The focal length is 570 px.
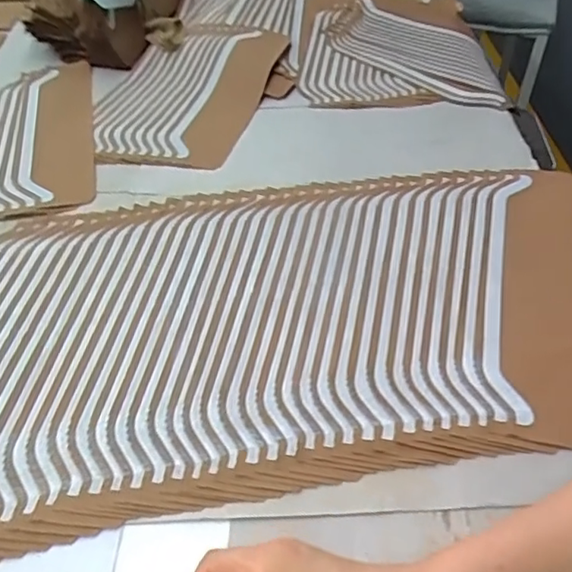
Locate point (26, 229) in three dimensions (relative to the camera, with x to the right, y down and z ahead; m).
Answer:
(-0.323, -0.070, 0.711)

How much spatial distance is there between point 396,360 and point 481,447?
0.365 ft

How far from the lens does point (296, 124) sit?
3.295 feet

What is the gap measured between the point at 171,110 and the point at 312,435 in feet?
2.291

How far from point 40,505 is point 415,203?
534mm

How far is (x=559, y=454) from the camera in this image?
0.475 metres

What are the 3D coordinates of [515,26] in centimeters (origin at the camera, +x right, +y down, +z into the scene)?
(79.3, -89.5, 197.1)

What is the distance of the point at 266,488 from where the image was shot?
0.460 metres

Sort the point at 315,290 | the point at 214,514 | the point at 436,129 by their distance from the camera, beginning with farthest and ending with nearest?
1. the point at 436,129
2. the point at 315,290
3. the point at 214,514

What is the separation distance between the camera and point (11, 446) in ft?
1.611

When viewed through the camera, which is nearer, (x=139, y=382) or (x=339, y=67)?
(x=139, y=382)

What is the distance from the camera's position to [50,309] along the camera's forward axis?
1.977 feet

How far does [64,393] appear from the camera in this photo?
1.724 ft

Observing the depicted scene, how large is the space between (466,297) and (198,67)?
644 mm

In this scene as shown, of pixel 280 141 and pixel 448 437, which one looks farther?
pixel 280 141

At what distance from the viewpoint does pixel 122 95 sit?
0.996m

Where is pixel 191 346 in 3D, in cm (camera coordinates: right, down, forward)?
(-9.4, 6.0, 56.8)

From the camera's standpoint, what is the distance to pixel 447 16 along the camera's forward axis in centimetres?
130.7

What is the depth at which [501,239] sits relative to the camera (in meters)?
0.732

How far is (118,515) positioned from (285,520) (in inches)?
5.15

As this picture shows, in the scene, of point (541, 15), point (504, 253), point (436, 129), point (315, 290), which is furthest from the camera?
point (541, 15)

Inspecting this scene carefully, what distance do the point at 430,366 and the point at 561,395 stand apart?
117 millimetres

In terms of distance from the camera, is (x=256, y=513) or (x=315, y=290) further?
(x=315, y=290)
